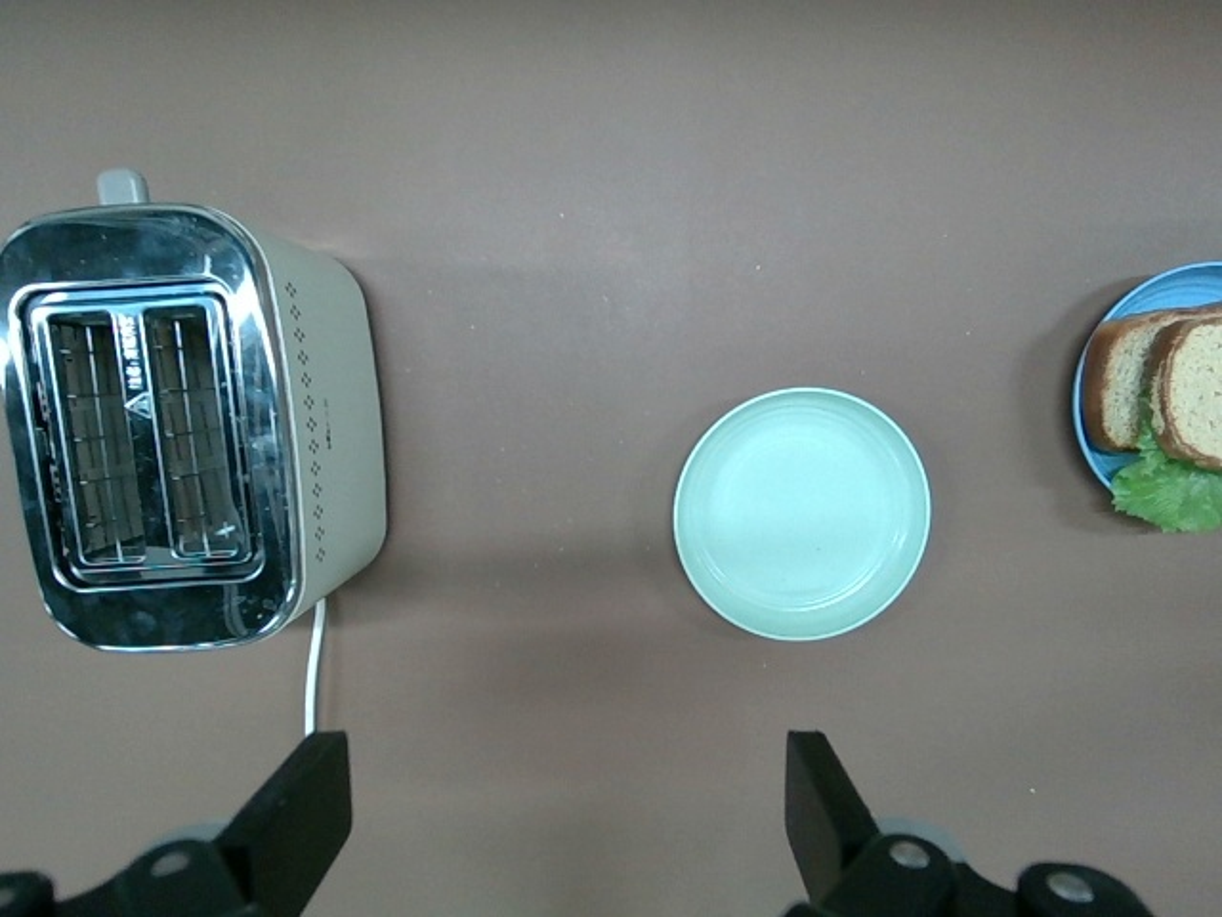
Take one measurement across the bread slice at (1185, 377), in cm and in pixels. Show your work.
Real span ≈ 9.7 cm
Edges: (1185, 321), (1185, 459)
Apparent span = 459 - 321 = 138 px
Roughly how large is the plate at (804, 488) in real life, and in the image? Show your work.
Real span ≈ 19.8 cm
Edges: (674, 513), (928, 513)
Apparent span = 928 - 674 = 254 px
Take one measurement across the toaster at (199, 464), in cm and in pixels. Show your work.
Real span ≈ 24.2 cm
Edges: (165, 204), (223, 644)
Apparent span = √((223 - 165)² + (644 - 204)²) = 444 px
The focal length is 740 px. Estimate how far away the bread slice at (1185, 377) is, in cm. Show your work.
Depth = focal length × real span / apparent span = 740 × 9.7 / 138 = 52.0 cm
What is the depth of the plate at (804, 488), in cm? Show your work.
Depth = focal length × real span / apparent span = 740 × 19.8 / 254 = 57.7 cm
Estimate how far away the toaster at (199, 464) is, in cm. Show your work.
Depth = focal length × real span / apparent span = 740 × 24.2 / 444 = 40.3 cm
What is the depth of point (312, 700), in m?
0.604
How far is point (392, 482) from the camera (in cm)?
59.1
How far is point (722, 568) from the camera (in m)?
0.593
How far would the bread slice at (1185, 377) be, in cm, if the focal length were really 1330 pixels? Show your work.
Depth = focal length × real span / apparent span = 1330 × 9.7 / 138 = 93.5 cm
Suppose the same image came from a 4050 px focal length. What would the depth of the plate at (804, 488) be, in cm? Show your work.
Depth = focal length × real span / apparent span = 4050 × 19.8 / 254 = 315.7 cm
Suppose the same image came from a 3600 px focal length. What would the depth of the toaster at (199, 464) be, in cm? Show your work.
Depth = focal length × real span / apparent span = 3600 × 24.2 / 444 = 196.2 cm
